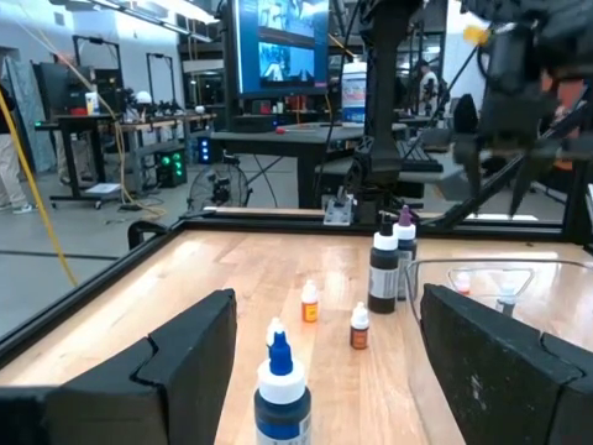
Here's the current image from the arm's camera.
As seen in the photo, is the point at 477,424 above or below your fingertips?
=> below
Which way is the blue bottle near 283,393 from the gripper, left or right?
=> left
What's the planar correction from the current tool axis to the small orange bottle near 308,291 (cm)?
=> right by 1.1 centimetres and down by 17.6 centimetres
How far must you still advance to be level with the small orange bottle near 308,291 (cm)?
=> 32.0 centimetres
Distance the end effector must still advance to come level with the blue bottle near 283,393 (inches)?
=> 3.3 inches
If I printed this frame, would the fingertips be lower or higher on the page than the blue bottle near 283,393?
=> higher
